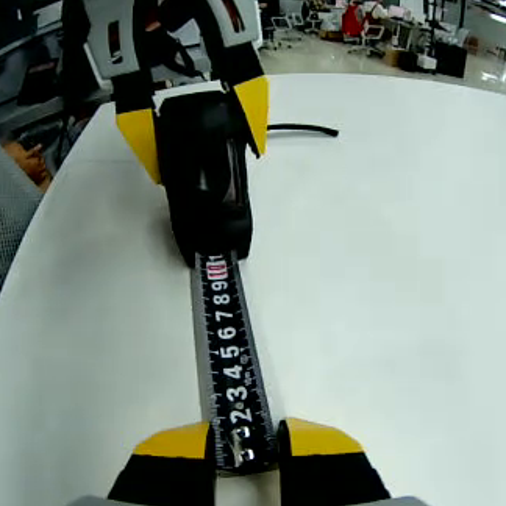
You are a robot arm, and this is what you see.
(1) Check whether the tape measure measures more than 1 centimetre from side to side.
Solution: yes
